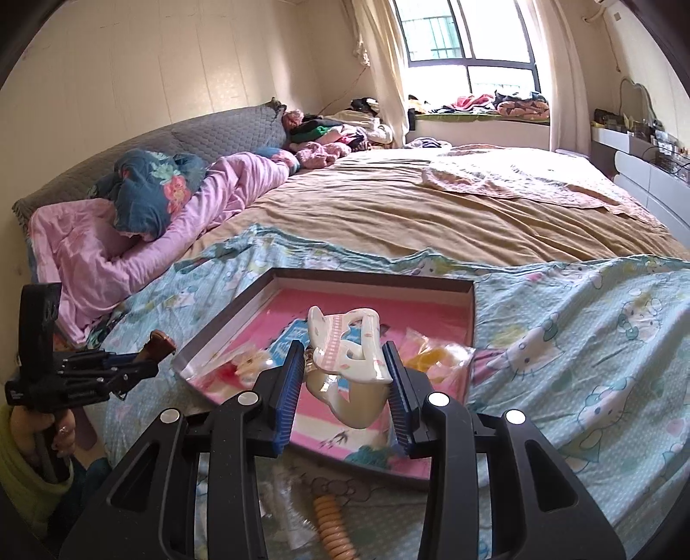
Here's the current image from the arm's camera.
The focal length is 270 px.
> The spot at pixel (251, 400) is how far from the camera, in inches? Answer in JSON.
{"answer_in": 3.0}
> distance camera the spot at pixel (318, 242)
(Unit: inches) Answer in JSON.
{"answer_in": 21.3}
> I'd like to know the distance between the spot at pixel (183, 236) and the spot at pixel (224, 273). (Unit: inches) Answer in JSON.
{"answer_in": 12.2}
